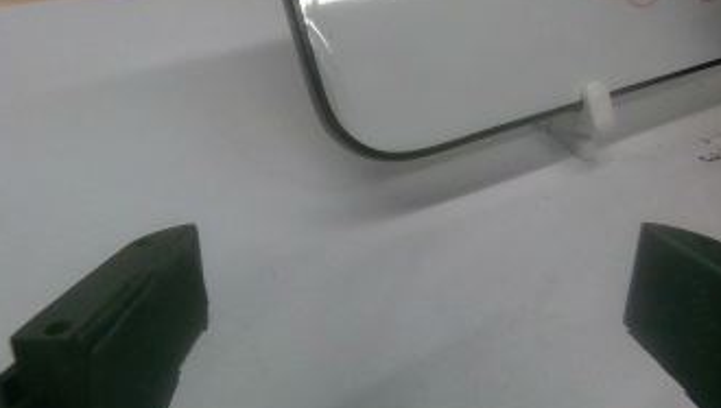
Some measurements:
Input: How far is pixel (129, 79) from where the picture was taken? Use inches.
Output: That's 10.7 in.
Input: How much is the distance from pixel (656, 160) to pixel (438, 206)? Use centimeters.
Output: Somewhere around 11.4 cm.
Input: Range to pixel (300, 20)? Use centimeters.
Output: 16.8 cm, roughly.
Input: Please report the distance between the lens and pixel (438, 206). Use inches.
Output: Pixel (438, 206) sits about 8.1 in away.
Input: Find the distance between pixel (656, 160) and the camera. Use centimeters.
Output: The camera is 22.7 cm from pixel (656, 160).
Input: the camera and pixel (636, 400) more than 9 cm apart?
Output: yes
